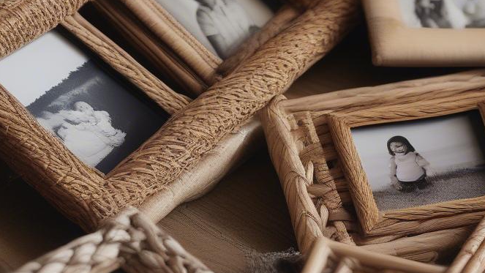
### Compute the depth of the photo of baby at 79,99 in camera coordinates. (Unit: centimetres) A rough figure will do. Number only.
80

